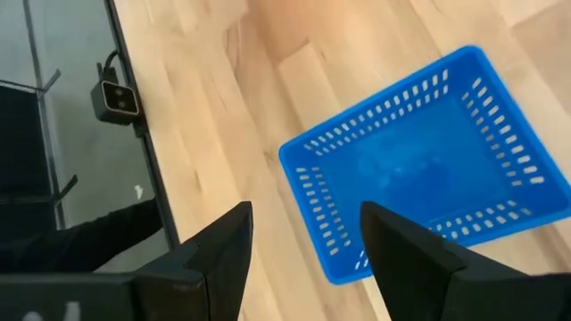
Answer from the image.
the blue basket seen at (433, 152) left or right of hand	right
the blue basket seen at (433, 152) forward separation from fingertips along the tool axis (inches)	5.1
